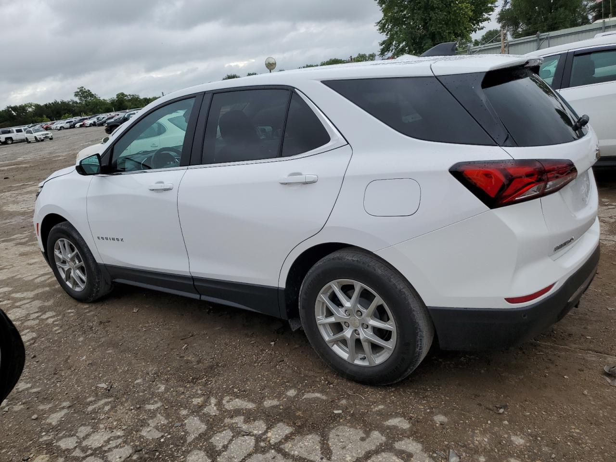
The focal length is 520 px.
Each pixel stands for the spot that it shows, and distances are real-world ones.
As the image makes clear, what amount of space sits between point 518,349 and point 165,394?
2155mm

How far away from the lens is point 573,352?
3088mm

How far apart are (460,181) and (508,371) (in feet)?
4.19

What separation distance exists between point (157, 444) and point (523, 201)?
2124mm

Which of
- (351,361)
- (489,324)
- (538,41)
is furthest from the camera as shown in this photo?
(538,41)

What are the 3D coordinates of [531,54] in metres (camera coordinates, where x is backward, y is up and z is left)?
(-3.86, 1.32, -1.66)

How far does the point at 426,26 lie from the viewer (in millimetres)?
35031

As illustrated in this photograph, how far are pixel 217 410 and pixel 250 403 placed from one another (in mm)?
183

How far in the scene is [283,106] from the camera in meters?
3.10

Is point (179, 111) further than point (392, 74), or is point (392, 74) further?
point (179, 111)

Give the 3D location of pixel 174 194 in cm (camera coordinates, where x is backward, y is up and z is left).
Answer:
(-348, 25, 90)

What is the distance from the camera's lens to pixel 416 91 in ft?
8.60

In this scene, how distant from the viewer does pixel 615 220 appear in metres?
5.49

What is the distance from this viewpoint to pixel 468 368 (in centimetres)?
304

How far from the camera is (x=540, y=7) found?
5653 cm

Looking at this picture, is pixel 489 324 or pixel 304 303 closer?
pixel 489 324

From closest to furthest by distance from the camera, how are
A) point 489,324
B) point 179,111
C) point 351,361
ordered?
point 489,324, point 351,361, point 179,111

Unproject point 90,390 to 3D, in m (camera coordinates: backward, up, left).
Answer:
(-3.19, -0.98, 1.34)

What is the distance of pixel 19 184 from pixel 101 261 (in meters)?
12.3

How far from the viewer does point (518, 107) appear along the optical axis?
255 cm

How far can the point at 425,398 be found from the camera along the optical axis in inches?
109

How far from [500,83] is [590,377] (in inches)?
65.4
